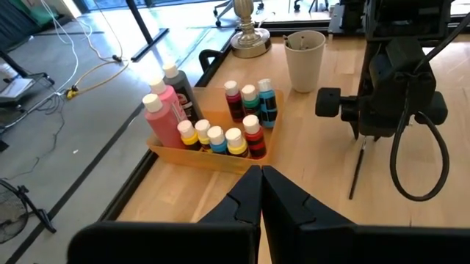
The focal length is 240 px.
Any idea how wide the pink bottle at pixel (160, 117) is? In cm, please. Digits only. 4.6
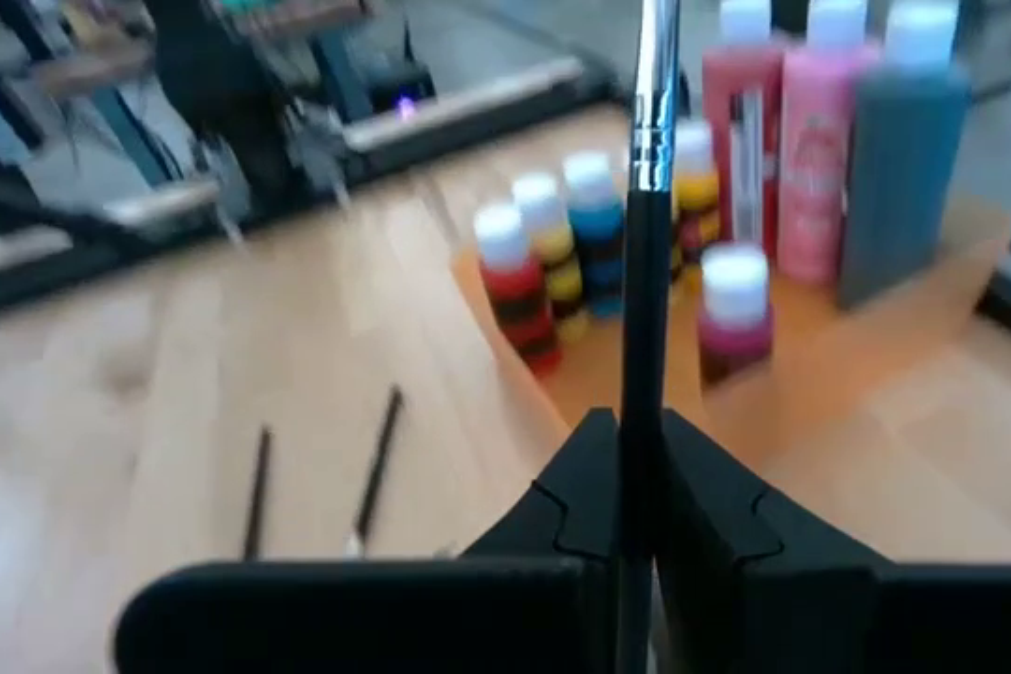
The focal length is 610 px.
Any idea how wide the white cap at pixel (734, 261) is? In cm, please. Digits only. 2.6
